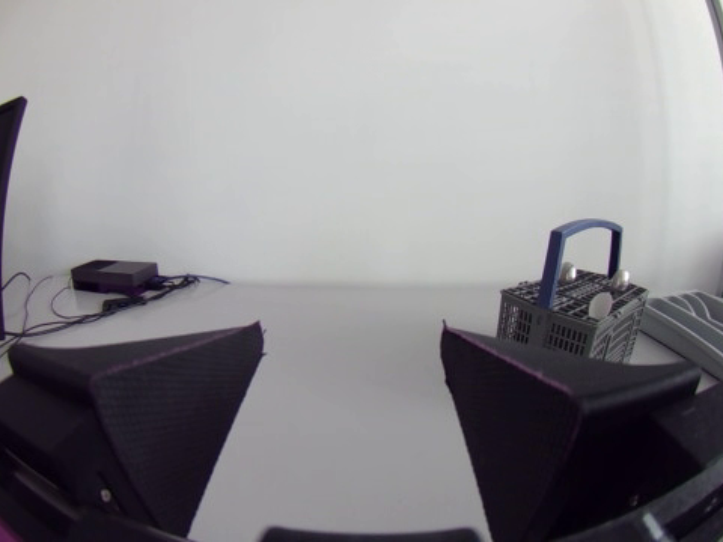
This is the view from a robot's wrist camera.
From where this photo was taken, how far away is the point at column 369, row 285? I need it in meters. roughly 0.831m
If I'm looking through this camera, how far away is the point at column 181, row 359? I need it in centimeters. roughly 7.1cm
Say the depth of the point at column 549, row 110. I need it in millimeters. roughly 705mm
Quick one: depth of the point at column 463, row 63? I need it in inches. roughly 26.9in
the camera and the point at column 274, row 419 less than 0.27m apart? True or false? false
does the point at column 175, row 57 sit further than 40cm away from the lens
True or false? true
